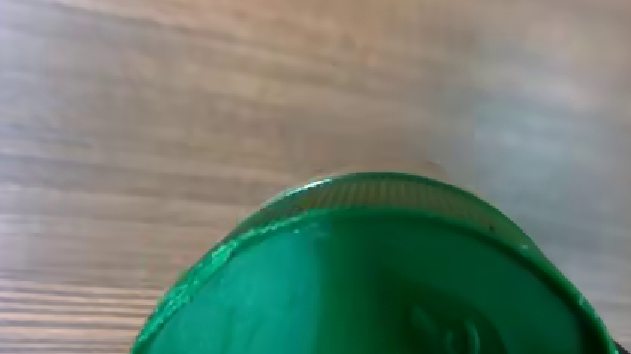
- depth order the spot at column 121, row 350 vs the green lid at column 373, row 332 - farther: the spot at column 121, row 350
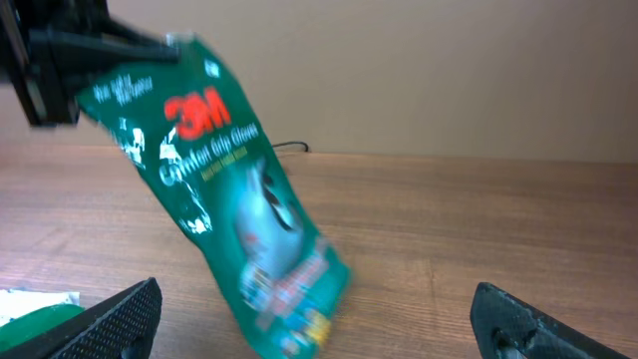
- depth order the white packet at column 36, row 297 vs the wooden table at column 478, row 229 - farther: the wooden table
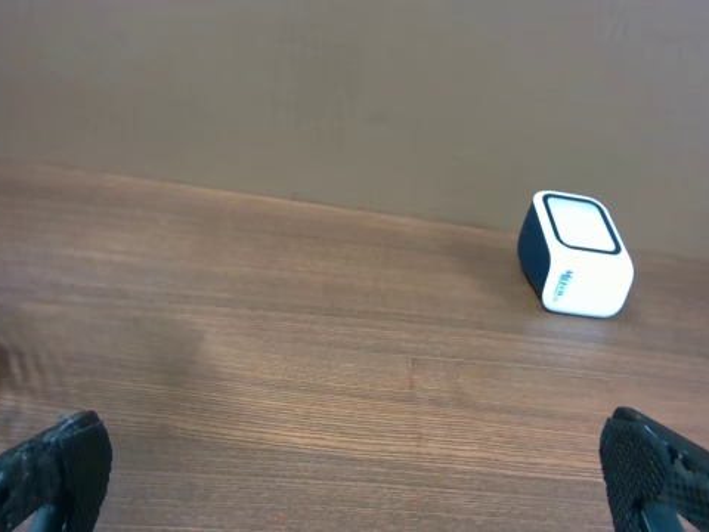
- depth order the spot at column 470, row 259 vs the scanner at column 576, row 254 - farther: the spot at column 470, row 259
